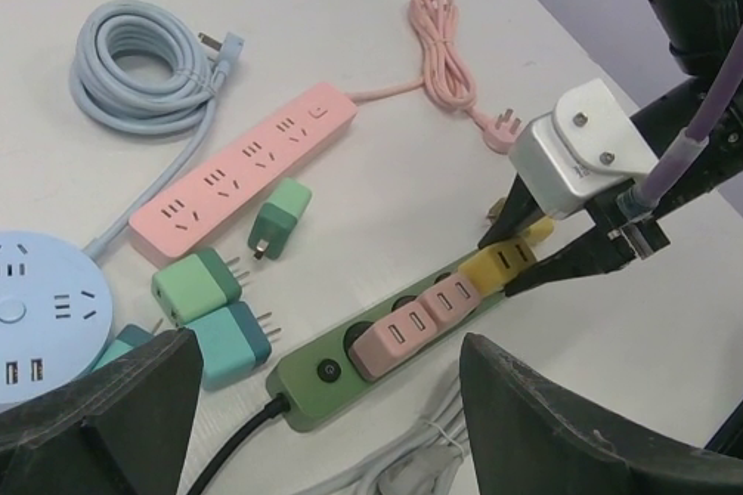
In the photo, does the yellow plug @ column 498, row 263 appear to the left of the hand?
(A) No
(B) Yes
A
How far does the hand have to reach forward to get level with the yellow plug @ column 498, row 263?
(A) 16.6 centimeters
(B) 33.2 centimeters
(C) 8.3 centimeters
A
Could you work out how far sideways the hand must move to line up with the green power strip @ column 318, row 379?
Left 1.4 centimeters.
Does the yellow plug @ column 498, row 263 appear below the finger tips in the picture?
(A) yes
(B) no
B
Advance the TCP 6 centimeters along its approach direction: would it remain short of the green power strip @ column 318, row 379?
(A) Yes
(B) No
A
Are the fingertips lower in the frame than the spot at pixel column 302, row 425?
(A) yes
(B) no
B
